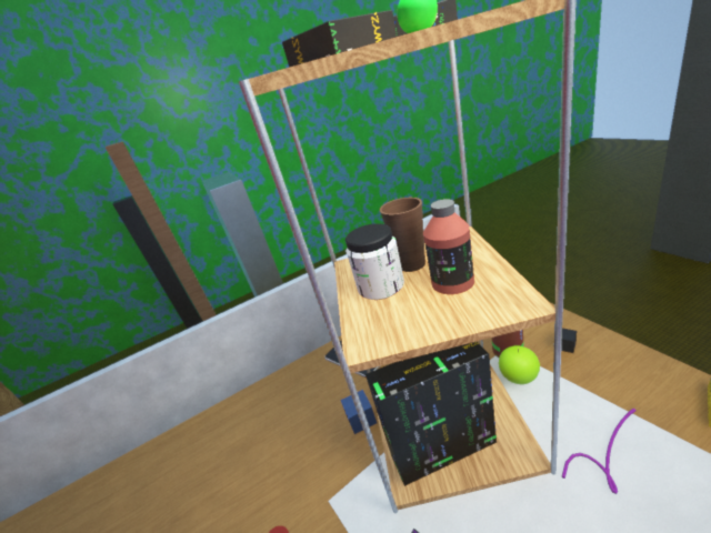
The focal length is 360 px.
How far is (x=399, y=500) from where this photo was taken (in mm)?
591

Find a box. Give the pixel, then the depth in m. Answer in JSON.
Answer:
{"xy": [339, 37], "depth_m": 0.320}

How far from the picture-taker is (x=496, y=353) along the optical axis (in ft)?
2.649

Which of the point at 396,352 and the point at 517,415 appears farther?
the point at 517,415

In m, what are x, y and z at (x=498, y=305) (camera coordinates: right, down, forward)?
(0.184, 0.051, 0.463)

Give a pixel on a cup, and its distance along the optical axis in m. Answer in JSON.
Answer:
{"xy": [407, 231], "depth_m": 0.542}

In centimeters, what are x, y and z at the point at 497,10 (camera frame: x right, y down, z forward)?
(11.0, -19.9, 28.0)

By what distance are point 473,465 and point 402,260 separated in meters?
0.371

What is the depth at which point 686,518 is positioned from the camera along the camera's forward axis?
19.45 inches

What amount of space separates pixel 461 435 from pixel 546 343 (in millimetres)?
355

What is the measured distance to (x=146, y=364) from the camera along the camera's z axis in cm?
82.2

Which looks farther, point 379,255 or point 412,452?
point 412,452

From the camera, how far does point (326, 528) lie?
1.955 ft

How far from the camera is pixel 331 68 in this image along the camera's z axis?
28.7 cm

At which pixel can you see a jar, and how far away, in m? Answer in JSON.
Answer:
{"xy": [374, 261], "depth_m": 0.500}

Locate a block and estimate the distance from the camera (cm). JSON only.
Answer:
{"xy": [353, 414], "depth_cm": 71.4}

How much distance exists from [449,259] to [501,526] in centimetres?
41.3

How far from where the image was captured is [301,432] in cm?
77.0

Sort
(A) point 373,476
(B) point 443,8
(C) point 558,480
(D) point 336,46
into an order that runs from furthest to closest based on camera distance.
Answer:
1. (A) point 373,476
2. (C) point 558,480
3. (B) point 443,8
4. (D) point 336,46

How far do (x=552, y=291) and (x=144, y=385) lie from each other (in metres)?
2.294

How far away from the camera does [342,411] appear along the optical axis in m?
0.791
